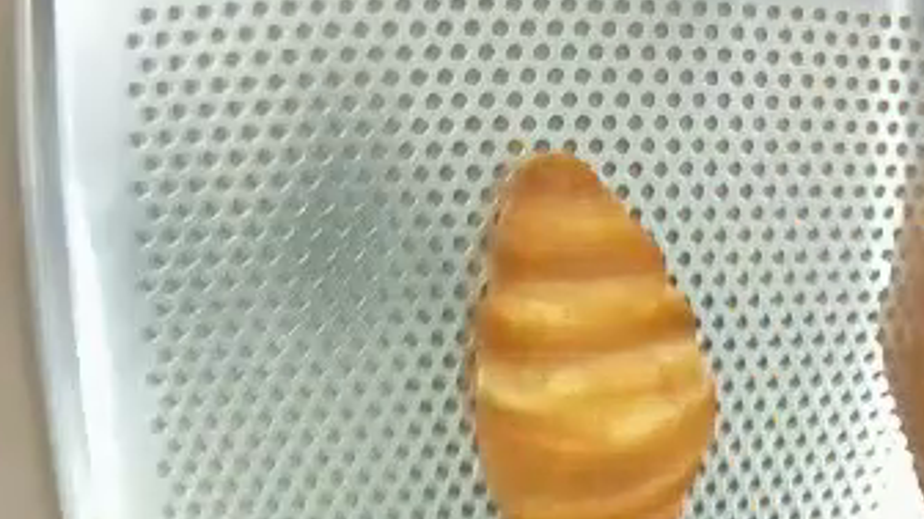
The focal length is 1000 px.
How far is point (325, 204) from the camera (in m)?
0.282
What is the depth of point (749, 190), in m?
0.304
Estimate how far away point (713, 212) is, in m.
0.303
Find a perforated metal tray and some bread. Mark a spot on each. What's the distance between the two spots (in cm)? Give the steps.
Perforated metal tray: at (279, 102), depth ≈ 27.0 cm
Bread: at (592, 377), depth ≈ 25.9 cm
Gap in the image plane ≈ 11.6 cm
Depth gap = 27.0 - 25.9 = 1.1 cm
Total distance = sqrt(gap in the image plane^2 + depth gap^2) = sqrt(11.6^2 + 1.1^2) = 11.7 cm
